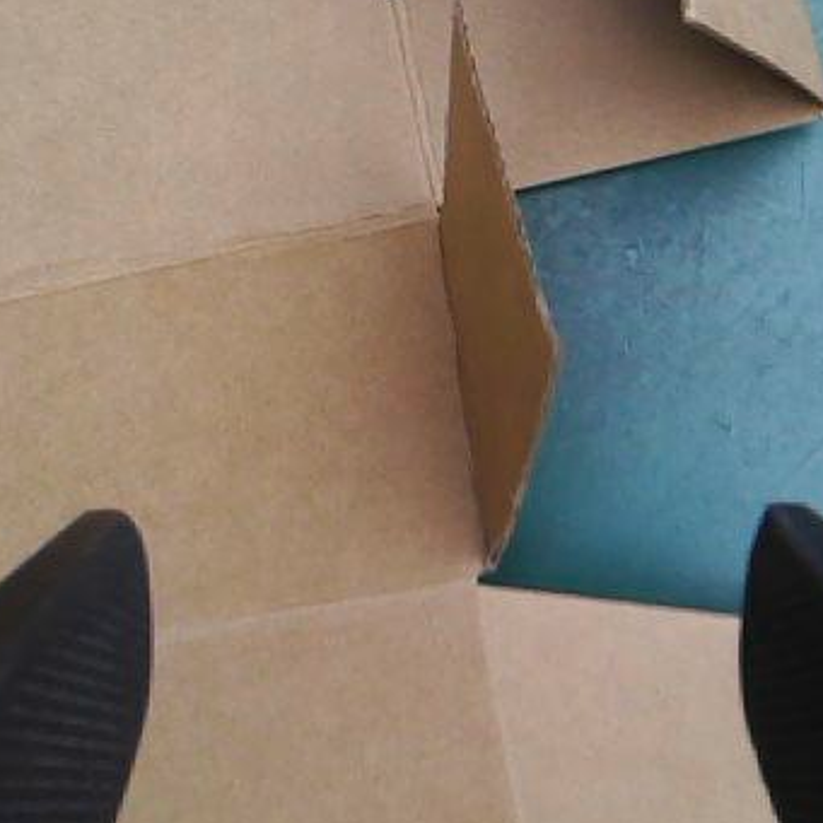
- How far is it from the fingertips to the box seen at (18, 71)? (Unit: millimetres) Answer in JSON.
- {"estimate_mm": 269}
